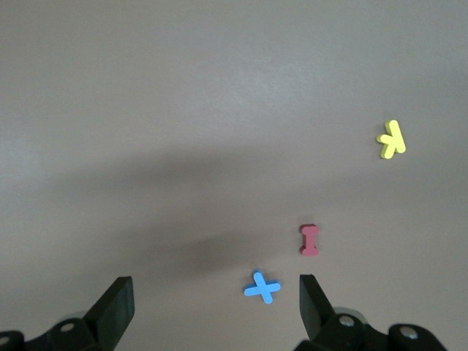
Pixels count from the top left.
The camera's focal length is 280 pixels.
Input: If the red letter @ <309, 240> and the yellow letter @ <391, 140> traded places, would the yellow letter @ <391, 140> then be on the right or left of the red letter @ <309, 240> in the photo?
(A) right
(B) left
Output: B
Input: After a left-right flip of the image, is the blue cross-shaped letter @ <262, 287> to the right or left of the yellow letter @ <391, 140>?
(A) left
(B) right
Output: B
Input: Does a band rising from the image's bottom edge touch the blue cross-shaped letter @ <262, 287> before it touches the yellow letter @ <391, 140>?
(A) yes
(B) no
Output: A
